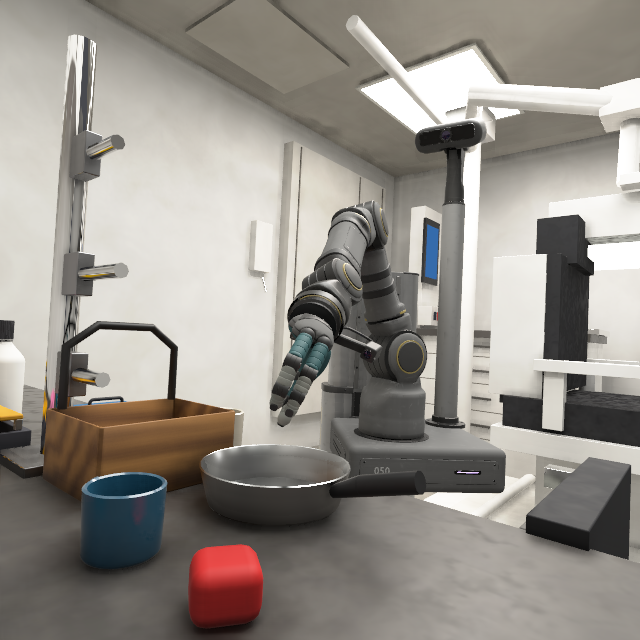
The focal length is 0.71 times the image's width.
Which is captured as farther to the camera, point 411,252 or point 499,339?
point 411,252

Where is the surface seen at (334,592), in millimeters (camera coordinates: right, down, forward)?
(11, 214, 365)

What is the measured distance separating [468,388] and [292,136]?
102.93 inches

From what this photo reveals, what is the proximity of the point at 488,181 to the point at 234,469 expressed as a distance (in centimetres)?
481.7

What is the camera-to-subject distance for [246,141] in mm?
3688

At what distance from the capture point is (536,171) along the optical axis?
446.5cm

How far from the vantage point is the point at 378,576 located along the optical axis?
39.2cm

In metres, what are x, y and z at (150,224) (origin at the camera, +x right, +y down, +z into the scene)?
(-1.120, -0.631, 3.062)

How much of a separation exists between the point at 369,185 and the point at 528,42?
6.991 ft

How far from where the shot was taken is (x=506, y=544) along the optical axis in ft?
1.532

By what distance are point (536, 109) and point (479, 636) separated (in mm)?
2942

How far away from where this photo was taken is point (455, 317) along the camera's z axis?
1053 millimetres

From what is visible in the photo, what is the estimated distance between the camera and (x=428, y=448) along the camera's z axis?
831 mm

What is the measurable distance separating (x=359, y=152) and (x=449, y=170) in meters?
3.939

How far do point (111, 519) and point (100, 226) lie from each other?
279.1 centimetres

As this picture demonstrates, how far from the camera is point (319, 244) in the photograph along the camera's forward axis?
4240 mm

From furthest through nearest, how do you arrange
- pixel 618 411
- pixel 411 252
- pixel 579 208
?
pixel 411 252
pixel 579 208
pixel 618 411

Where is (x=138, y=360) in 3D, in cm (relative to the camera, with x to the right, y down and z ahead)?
(-118.0, 26.3, 301.4)

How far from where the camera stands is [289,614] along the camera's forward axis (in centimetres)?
33.3

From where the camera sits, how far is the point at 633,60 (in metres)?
3.029

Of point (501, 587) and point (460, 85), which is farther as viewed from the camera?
point (460, 85)

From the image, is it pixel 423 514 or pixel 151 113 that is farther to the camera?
pixel 151 113

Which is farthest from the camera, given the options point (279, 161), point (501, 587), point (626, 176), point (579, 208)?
point (279, 161)
